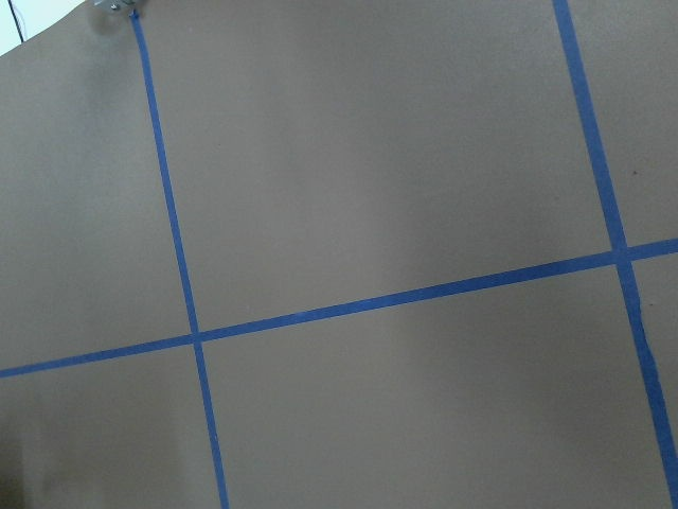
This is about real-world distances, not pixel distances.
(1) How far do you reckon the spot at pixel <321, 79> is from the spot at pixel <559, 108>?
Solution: roughly 8.1 inches
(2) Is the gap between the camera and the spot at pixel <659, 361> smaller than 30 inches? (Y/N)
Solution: Y
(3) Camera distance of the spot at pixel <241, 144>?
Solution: It's about 19.1 inches away.
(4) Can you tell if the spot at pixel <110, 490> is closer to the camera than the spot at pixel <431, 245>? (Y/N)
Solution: N
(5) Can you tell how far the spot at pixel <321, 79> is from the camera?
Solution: That's 17.7 inches.
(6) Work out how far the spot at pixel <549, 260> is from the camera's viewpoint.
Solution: Estimated at 14.8 inches.
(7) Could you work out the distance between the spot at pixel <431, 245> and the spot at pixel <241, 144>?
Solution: Approximately 8.5 inches.
